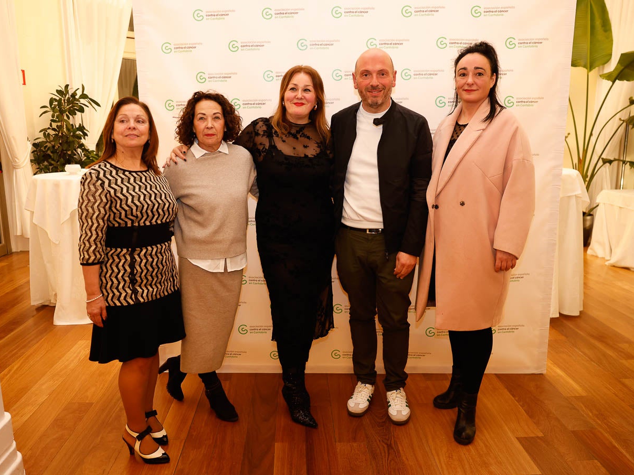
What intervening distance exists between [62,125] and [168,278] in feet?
13.1

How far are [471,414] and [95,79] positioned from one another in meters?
5.60

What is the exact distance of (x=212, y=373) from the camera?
7.69 ft

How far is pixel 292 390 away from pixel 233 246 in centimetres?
79

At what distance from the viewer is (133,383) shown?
6.37 ft

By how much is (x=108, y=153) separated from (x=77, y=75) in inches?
178

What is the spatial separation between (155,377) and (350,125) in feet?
4.73

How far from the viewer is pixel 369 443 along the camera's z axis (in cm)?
217

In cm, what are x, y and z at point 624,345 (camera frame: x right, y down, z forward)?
(205, 72, 327)

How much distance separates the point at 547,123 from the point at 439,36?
763 millimetres

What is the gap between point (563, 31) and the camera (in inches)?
102

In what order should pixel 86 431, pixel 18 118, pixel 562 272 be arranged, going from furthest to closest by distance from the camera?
pixel 18 118, pixel 562 272, pixel 86 431

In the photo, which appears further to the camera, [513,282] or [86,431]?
[513,282]

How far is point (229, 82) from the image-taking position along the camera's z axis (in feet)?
8.67

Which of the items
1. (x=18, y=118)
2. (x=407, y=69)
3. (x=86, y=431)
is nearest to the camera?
(x=86, y=431)

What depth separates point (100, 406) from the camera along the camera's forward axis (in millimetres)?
2457

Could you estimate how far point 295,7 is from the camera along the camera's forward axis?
257cm

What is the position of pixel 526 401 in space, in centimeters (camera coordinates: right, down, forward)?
(110, 86, 257)

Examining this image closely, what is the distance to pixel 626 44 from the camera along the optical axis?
5761 millimetres

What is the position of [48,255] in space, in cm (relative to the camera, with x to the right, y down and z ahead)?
(-204, 13, 361)

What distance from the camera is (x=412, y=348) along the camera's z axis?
9.57 feet

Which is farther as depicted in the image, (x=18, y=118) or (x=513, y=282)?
(x=18, y=118)

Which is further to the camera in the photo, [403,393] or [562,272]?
[562,272]
